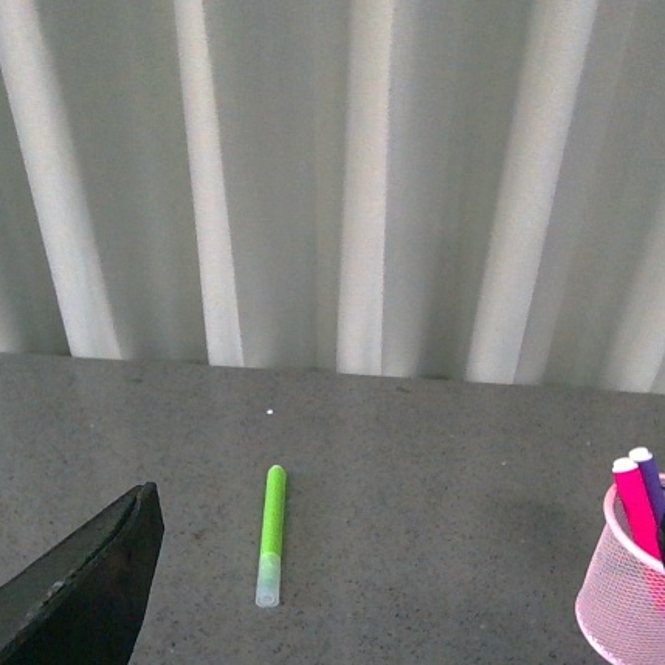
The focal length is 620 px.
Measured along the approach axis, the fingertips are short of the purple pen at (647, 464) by 8.6 inches.
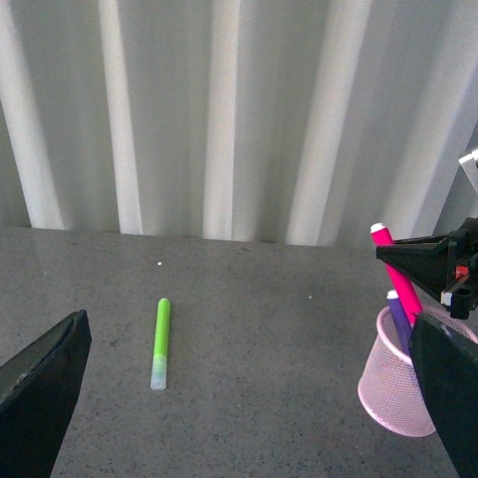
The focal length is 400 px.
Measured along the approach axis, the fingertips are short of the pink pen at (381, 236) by 8.4 inches.
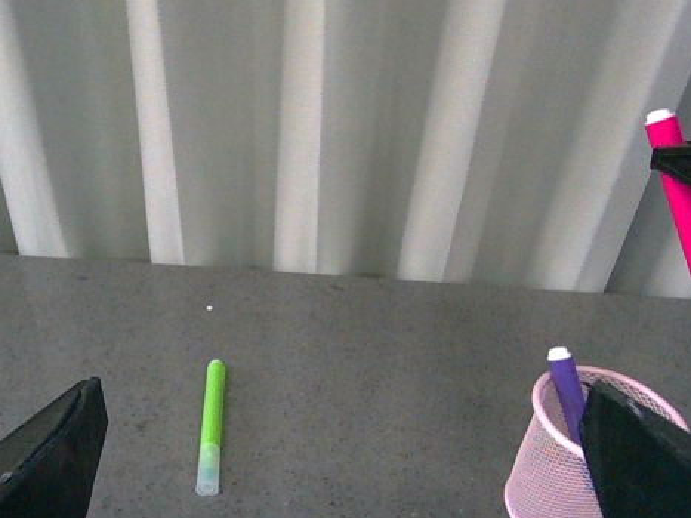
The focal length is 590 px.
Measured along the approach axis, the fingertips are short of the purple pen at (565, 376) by 8.5 inches.
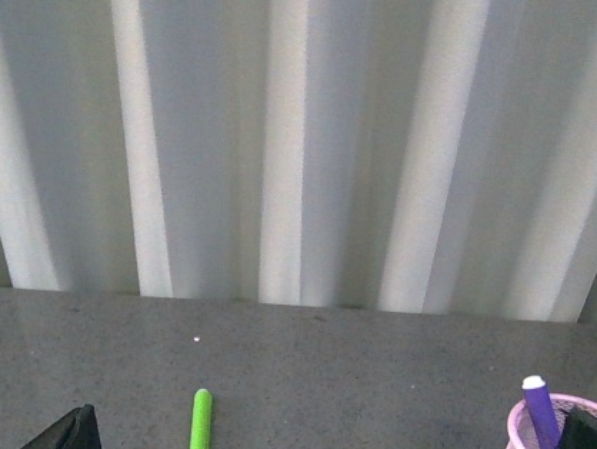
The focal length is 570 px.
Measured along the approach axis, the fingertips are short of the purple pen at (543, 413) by 8.4 inches.
